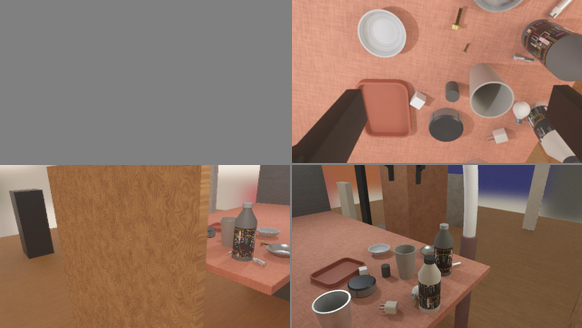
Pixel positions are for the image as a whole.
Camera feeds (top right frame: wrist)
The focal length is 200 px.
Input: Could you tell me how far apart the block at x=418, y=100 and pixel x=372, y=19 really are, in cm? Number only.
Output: 19.6
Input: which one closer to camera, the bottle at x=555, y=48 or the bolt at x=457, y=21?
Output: bottle
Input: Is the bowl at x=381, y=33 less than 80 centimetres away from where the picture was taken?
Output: yep
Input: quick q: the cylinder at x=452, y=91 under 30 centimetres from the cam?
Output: nope
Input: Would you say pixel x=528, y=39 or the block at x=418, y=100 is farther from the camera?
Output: block at x=418, y=100
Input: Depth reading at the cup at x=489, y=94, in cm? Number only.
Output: 42.3
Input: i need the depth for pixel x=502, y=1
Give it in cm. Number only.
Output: 36.9
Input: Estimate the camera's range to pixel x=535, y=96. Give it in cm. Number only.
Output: 47.1
